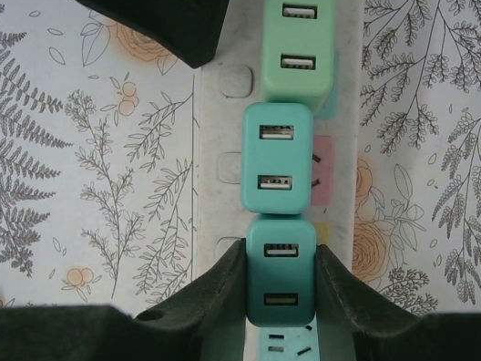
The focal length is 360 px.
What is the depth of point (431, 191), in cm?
20.3
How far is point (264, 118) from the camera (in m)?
0.128
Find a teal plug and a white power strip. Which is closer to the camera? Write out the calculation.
Teal plug: at (280, 241), depth: about 12.9 cm
White power strip: at (231, 77), depth: about 17.2 cm
Depths: 12.9 < 17.2
Answer: teal plug
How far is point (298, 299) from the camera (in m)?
0.130
